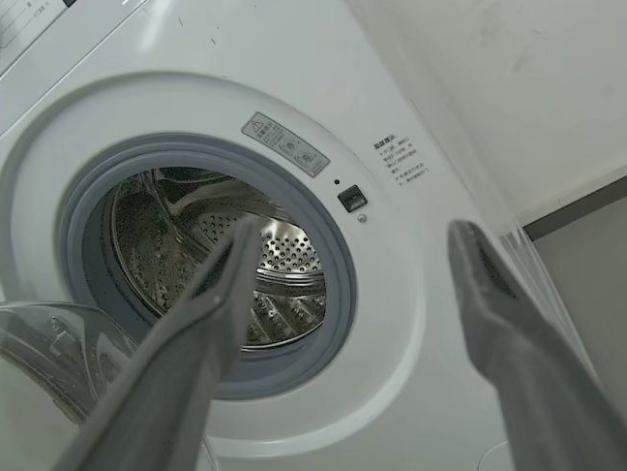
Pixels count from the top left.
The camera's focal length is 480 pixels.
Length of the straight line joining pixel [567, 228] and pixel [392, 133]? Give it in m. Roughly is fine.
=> That's roughly 0.78 m.
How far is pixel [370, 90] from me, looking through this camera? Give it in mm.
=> Its depth is about 389 mm.
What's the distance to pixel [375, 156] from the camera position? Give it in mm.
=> Depth: 415 mm.
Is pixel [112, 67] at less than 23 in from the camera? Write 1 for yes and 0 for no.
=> 1
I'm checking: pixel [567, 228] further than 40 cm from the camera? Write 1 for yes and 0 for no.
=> 1
